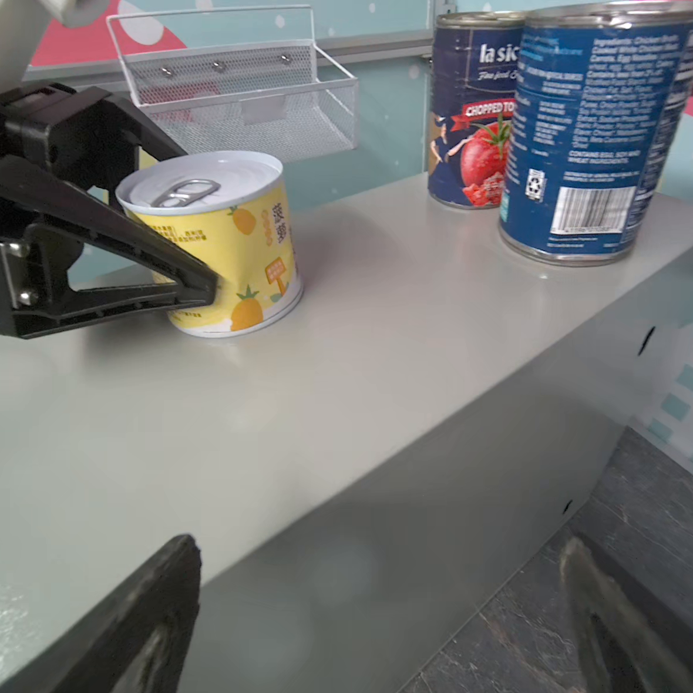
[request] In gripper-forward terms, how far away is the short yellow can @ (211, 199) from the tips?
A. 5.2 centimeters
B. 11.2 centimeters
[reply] B
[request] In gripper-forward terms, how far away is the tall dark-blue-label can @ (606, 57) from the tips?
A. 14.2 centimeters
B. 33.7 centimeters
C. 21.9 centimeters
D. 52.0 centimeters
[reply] A
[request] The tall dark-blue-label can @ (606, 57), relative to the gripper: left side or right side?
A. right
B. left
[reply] A
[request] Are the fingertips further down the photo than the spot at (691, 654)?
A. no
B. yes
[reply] A
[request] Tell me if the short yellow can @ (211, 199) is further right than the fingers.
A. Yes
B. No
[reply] B
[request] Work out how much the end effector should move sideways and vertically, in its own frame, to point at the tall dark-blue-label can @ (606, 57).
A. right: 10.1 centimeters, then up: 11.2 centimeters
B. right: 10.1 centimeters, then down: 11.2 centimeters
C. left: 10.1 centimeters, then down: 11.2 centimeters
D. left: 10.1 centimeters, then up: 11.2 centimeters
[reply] A
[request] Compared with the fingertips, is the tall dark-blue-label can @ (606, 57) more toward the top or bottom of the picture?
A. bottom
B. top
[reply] B
